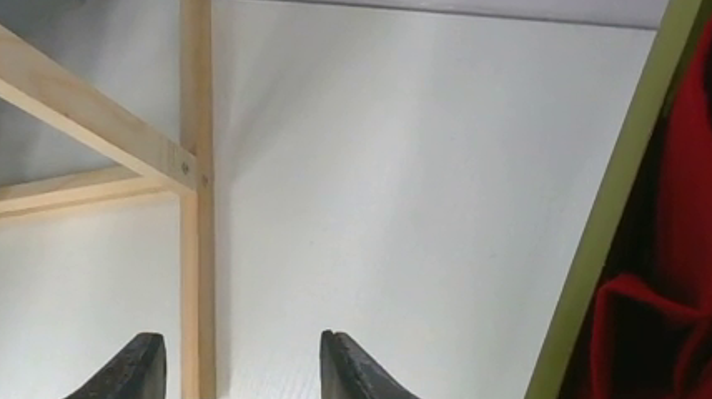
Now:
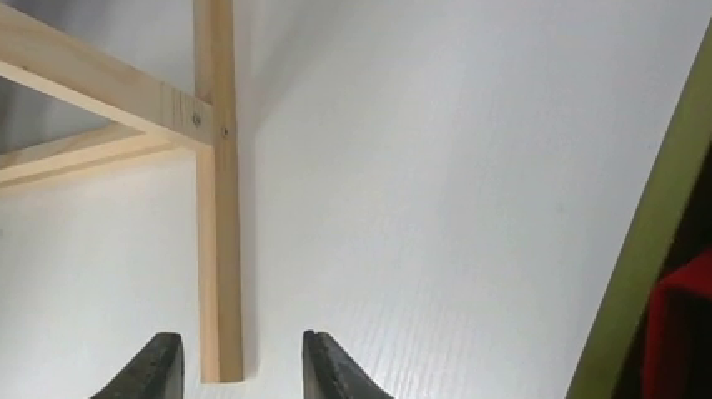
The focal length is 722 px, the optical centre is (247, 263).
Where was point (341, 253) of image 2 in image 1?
[308, 288]
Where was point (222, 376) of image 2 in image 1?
[199, 394]
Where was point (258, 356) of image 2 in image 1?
[230, 378]
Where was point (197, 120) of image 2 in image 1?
[185, 168]
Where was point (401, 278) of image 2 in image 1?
[360, 310]
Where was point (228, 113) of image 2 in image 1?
[208, 164]
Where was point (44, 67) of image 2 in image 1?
[78, 115]
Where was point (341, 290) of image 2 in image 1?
[307, 320]
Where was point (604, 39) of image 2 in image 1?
[525, 123]
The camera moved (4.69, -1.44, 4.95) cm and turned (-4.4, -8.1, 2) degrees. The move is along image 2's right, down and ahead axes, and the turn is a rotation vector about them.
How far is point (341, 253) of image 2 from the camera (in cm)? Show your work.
In image 1: (308, 288)
Lens distortion: small
Without the rotation = (308, 288) rotated by (4.4, 8.1, -2) degrees = (413, 228)
Shift in x = 413 - 341 = 72 px
Pixels from centre = 413 - 247 = 166 px
Depth = (focal length * move right - pixels from centre * move ahead) / shift = (722 * 4.69 - 166 * 4.95) / 72 = (3386.18 - 821.7) / 72 = 2564.48 / 72 = 35.6 cm
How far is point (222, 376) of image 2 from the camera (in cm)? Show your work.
In image 1: (199, 394)
Lens distortion: small
Without the rotation = (199, 394) rotated by (4.4, 8.1, -2) degrees = (305, 337)
Shift in x = 305 - 222 = 83 px
Pixels from centre = 305 - 247 = 58 px
Depth = (focal length * move right - pixels from centre * move ahead) / shift = (722 * 4.69 - 58 * 4.95) / 83 = (3386.18 - 287.1) / 83 = 3099.08 / 83 = 37.3 cm
